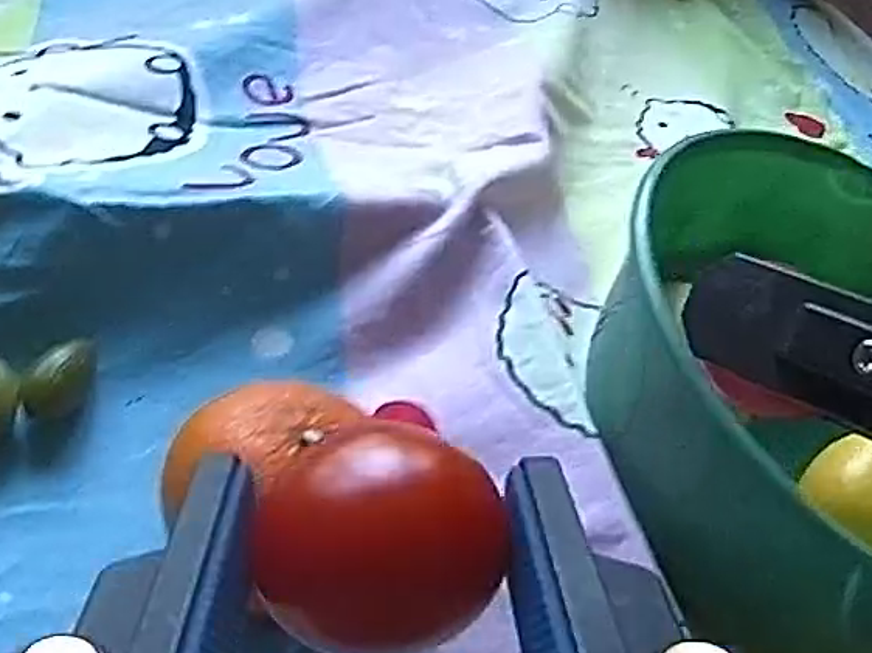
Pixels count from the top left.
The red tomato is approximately 3.3 cm in width.
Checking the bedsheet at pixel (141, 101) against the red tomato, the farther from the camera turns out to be the bedsheet.
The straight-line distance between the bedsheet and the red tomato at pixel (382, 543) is 28.4 cm.
